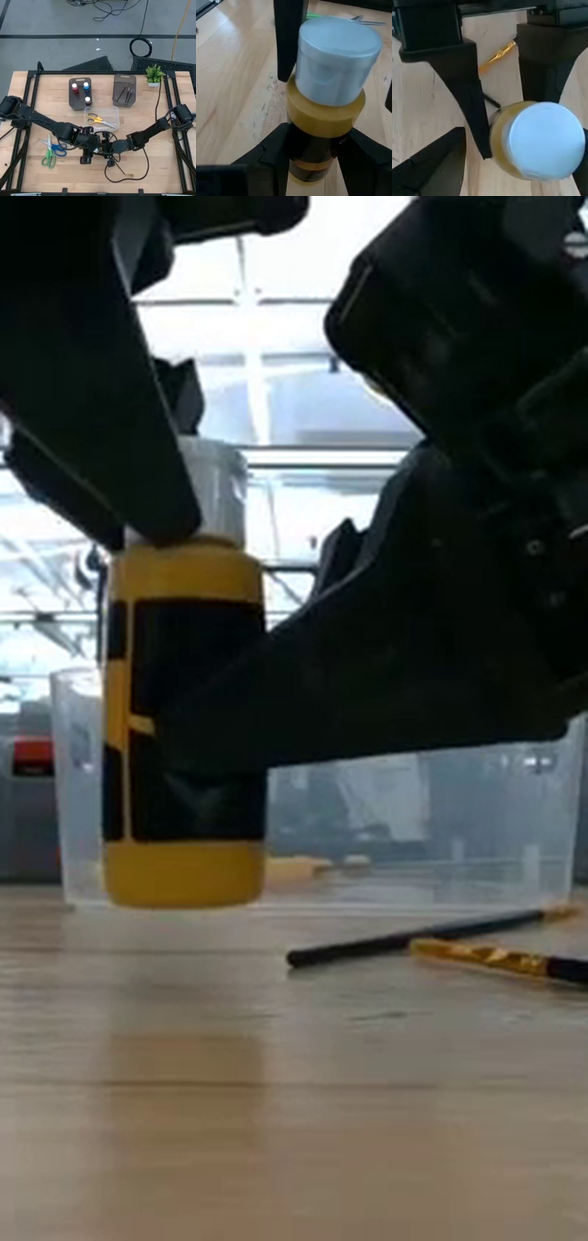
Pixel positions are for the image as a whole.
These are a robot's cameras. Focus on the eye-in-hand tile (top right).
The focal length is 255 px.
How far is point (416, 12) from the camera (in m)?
0.097
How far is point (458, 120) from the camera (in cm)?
19.7
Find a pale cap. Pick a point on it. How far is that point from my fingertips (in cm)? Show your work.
Where the fingertips would meet: at (514, 134), depth ~ 11.0 cm
Pale cap: at (540, 139), depth ~ 8.7 cm
Ahead = object depth - fingertip depth = 8.7 - 11.0 = -2.3 cm
Right of the fingertips ~ 0.7 cm
Down from the fingertips ~ -0.2 cm
Distance = sqrt(ahead**2 + right**2 + down**2) = sqrt((-2.3)**2 + 0.7**2 + (-0.2)**2) = 2.4 cm
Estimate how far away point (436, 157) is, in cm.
7.5
